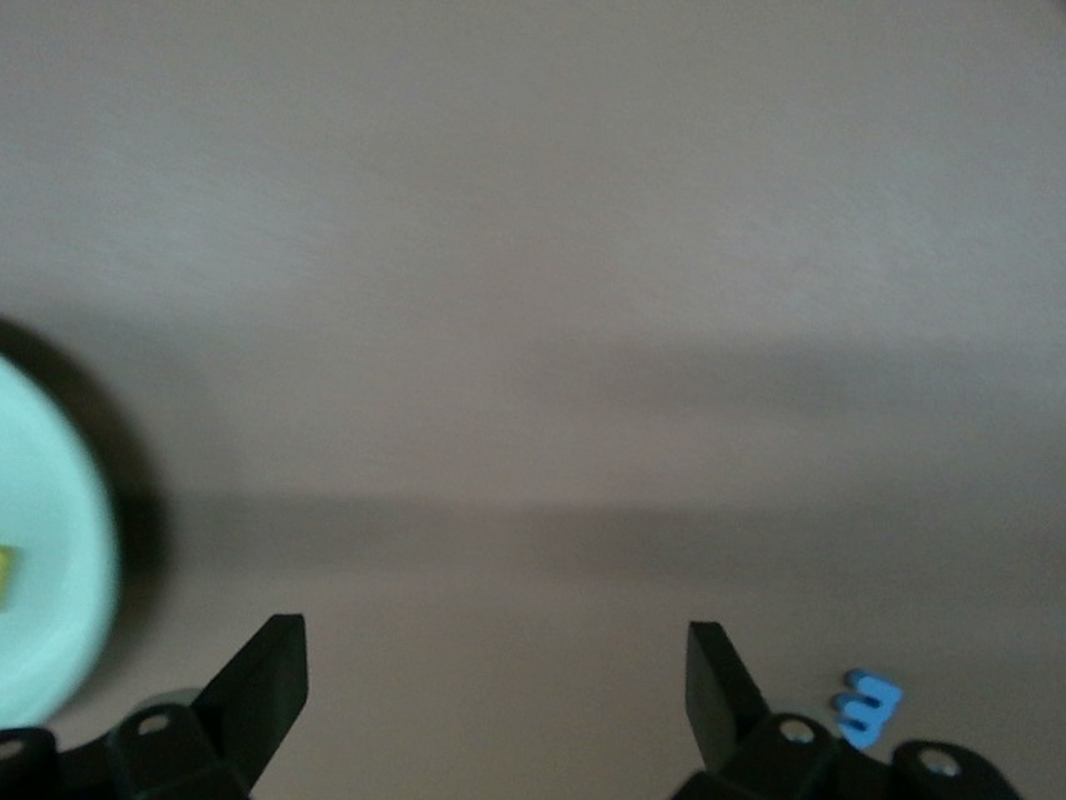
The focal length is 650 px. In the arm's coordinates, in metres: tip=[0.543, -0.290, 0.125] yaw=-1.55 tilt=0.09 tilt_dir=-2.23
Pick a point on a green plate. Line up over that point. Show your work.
Green plate: pixel (42, 569)
Spot straight below the gripper: (495, 503)
Offset right in the picture ~ -0.198 m
Offset up in the picture ~ -0.022 m
Picture right, in the arm's axes = (cos(yaw), sin(yaw)) = (cos(-1.55), sin(-1.55)) = (0.021, -1.000)
Picture up, in the arm's axes = (-sin(yaw), cos(yaw)) = (1.000, 0.021)
Move = offset right * picture right + offset up * picture up = -0.198 * (0.021, -1.000) + (-0.022) * (1.000, 0.021) = (-0.026, 0.198) m
Target = tip + move = (0.543, -0.290) + (-0.026, 0.198) = (0.517, -0.092) m
Distance to move = sqrt((-0.026)**2 + 0.198**2) = 0.200 m
Already lined up (within 0.02 m)? 0.200 >= 0.02, so no
